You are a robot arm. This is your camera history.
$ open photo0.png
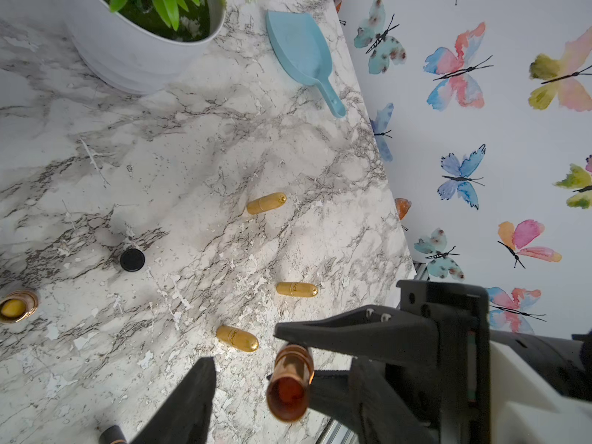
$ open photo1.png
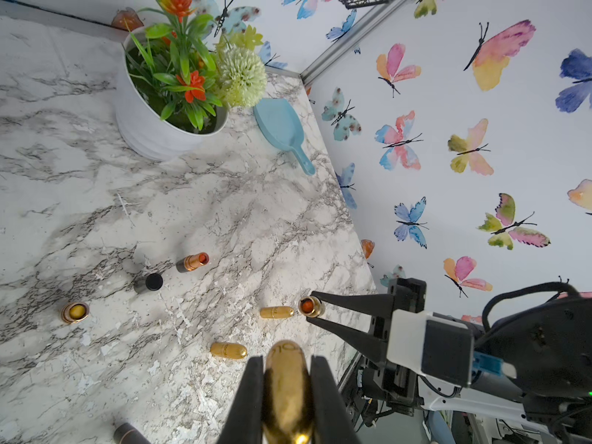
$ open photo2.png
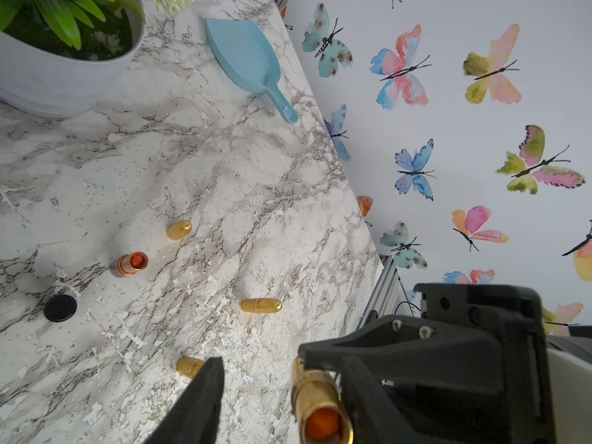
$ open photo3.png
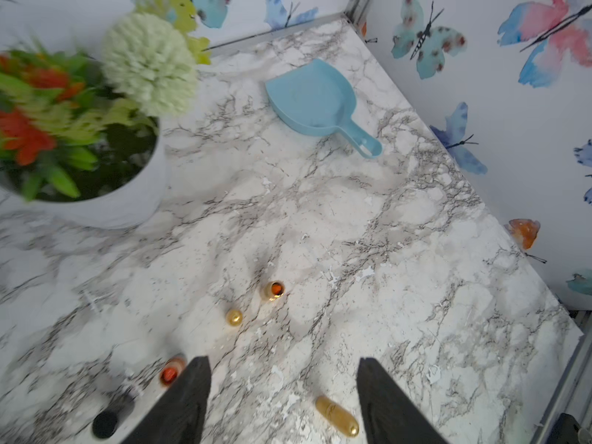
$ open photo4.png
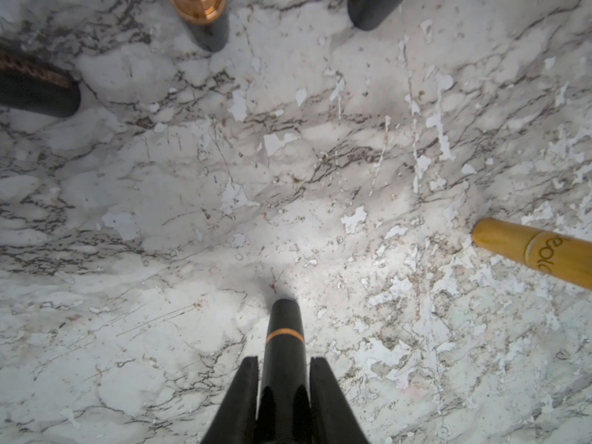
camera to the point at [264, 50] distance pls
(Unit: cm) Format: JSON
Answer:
{"result_cm": 11.7}
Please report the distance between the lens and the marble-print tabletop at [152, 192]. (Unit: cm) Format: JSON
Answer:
{"result_cm": 12.2}
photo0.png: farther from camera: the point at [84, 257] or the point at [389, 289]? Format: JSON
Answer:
{"result": "point at [389, 289]"}
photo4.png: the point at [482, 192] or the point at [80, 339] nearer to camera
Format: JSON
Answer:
{"result": "point at [80, 339]"}
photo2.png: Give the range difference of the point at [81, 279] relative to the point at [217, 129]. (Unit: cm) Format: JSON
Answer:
{"result_cm": -15.6}
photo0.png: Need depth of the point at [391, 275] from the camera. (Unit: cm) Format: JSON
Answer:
{"result_cm": 62.4}
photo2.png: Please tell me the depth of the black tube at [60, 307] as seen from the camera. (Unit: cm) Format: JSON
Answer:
{"result_cm": 18.2}
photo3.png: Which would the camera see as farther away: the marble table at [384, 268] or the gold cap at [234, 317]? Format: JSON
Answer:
{"result": "marble table"}
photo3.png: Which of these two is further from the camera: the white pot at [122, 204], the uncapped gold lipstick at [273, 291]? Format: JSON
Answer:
{"result": "uncapped gold lipstick"}
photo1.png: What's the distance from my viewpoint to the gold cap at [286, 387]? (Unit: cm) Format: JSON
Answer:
{"result_cm": 7.3}
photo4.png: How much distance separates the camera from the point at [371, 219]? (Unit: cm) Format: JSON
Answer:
{"result_cm": 14.7}
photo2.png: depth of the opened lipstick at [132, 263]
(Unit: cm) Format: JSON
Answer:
{"result_cm": 21.2}
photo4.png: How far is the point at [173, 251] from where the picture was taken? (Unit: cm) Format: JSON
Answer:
{"result_cm": 13.0}
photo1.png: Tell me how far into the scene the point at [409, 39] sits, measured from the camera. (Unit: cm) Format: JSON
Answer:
{"result_cm": 65.3}
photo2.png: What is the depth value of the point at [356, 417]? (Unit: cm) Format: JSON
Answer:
{"result_cm": 8.0}
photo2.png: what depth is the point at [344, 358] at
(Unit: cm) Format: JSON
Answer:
{"result_cm": 9.6}
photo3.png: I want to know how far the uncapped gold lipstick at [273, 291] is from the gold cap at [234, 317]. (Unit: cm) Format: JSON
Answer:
{"result_cm": 4.9}
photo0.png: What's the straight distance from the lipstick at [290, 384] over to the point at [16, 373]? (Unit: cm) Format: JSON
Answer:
{"result_cm": 23.6}
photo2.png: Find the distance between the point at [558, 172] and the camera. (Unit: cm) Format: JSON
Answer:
{"result_cm": 52.3}
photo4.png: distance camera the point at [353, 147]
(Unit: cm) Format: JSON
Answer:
{"result_cm": 13.5}
